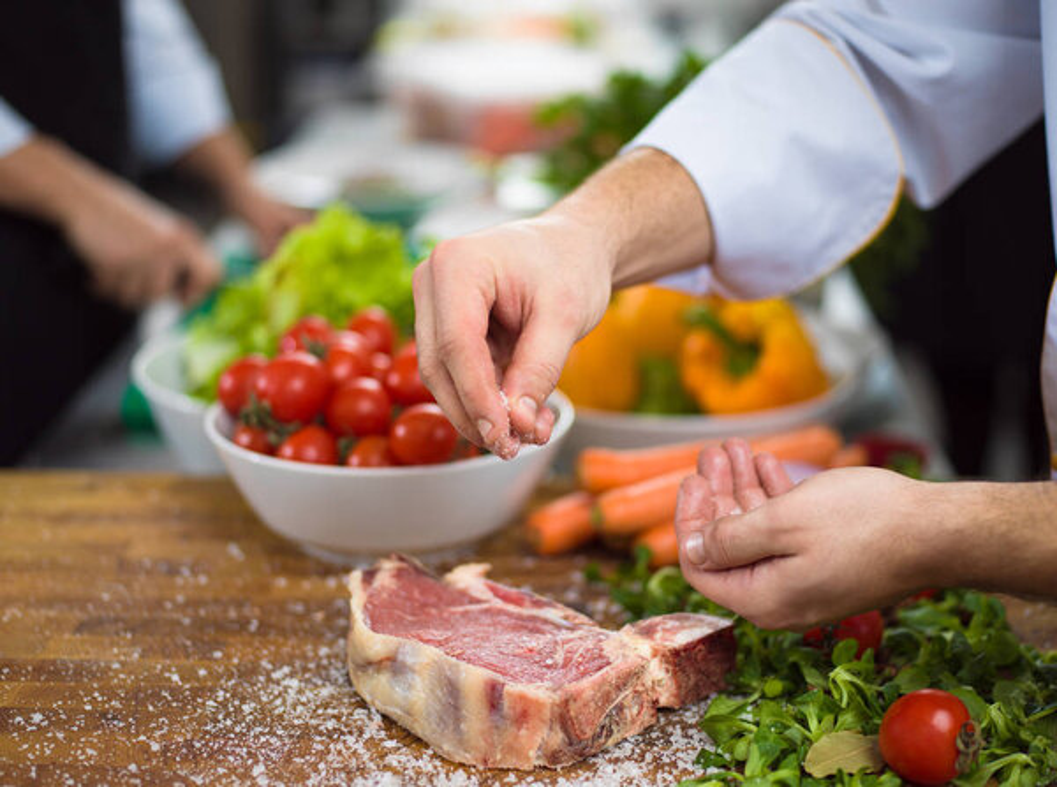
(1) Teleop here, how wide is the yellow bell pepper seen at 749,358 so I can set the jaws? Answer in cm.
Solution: 8.0 cm
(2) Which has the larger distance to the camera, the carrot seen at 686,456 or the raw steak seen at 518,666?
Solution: the carrot
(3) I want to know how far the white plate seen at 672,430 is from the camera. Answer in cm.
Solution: 123.0 cm
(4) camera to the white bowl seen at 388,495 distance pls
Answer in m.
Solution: 1.039 m
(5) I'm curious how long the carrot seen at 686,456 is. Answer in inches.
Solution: 6.9 in
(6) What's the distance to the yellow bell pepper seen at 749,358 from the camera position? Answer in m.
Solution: 1.281 m
